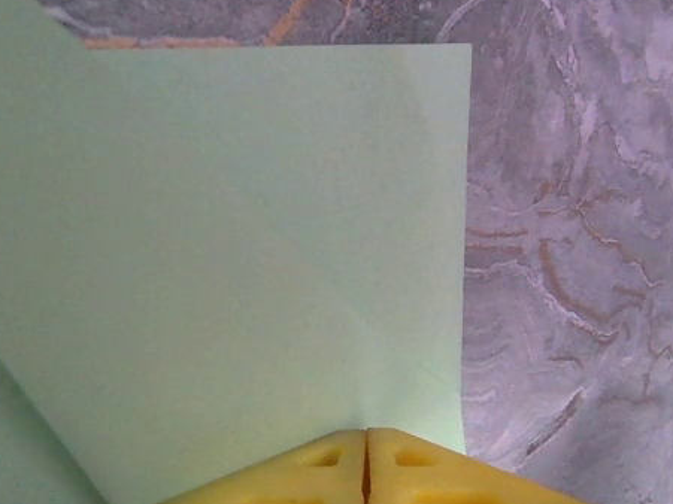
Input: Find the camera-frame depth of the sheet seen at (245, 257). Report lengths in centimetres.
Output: Maybe 7.2 cm.
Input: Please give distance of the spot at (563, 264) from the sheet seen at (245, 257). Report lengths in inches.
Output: About 3.1 in, straight-line.
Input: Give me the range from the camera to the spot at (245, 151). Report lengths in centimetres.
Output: Looks like 6.9 cm.
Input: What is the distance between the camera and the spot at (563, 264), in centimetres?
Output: Maybe 12.4 cm.
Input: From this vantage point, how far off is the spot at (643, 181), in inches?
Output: Somewhere near 5.5 in.
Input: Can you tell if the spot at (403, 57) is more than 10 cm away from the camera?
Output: No.
